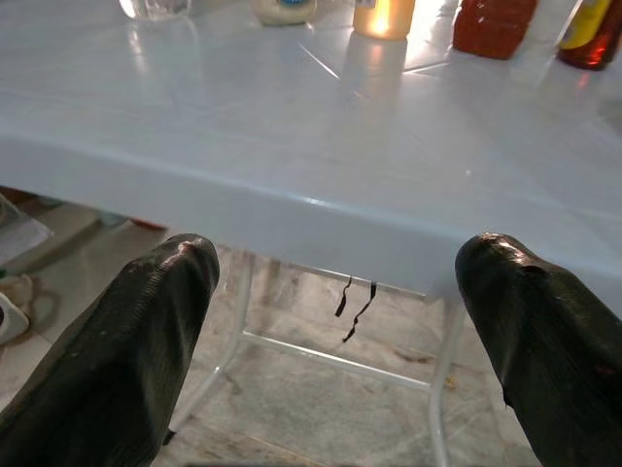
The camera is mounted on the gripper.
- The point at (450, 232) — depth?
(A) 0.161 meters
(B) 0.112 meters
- A
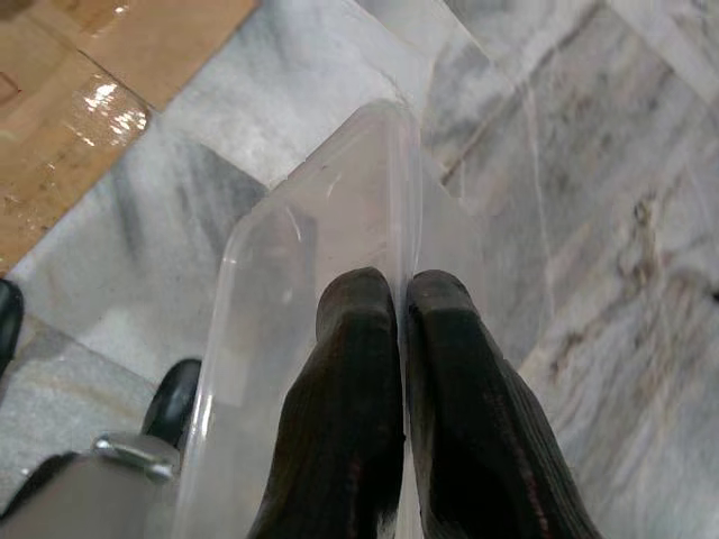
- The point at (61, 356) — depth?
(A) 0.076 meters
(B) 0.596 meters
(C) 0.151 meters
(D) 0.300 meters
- B
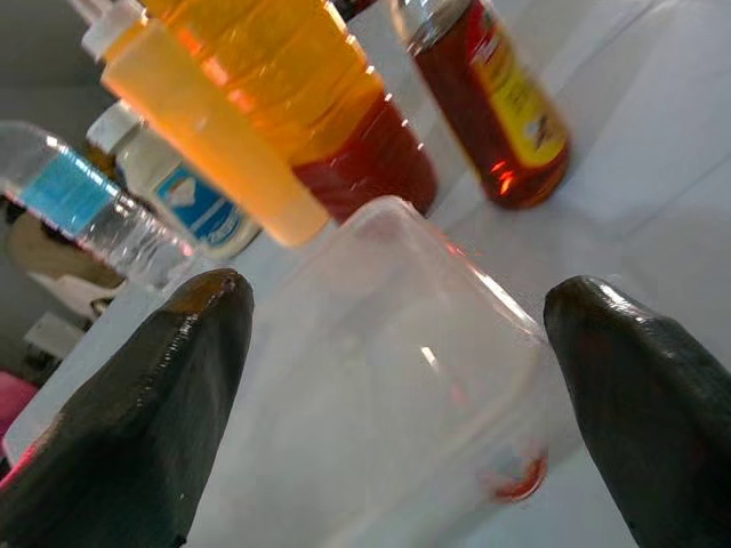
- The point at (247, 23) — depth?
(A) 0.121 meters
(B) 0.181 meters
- B
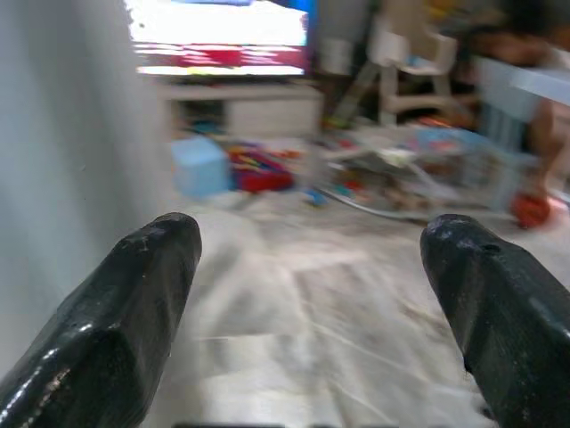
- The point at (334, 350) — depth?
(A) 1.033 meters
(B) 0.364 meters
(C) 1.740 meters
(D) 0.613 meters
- A
